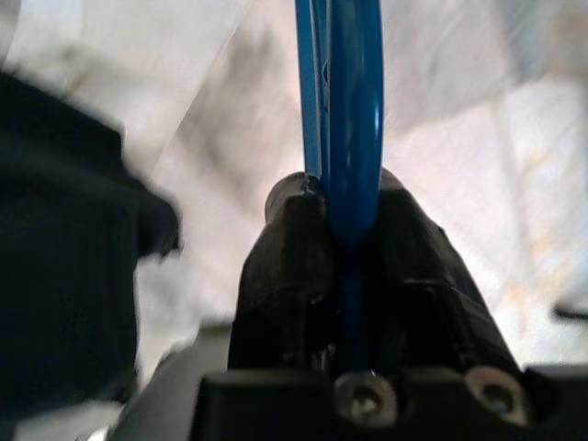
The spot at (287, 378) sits 6.1 centimeters from the camera.
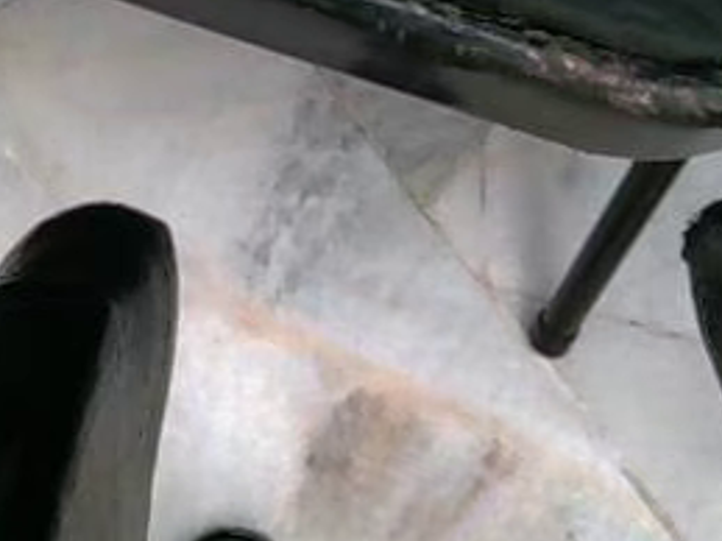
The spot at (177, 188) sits 66.5 centimeters from the camera.
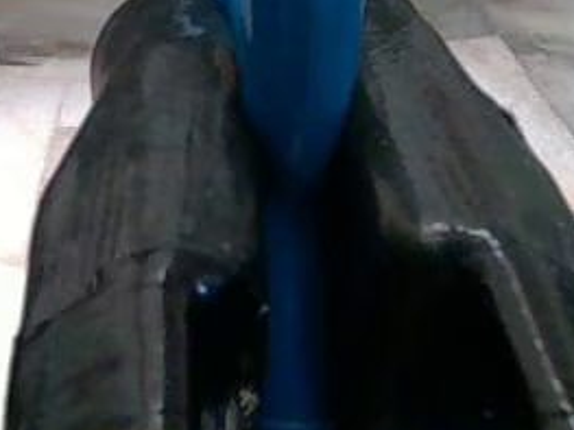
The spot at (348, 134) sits 6.5 centimeters from the camera.
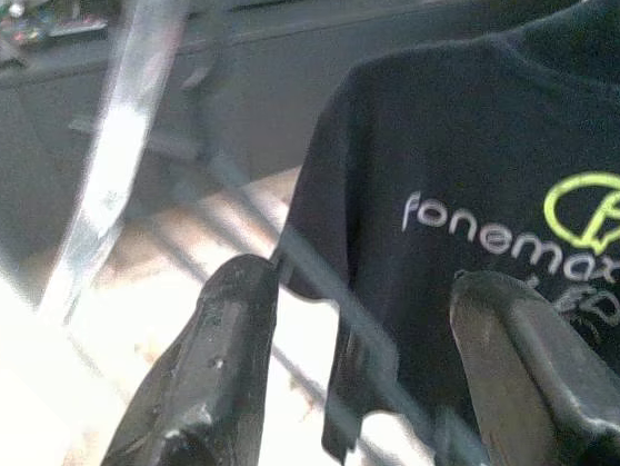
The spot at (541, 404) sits 6.2 centimeters from the camera.
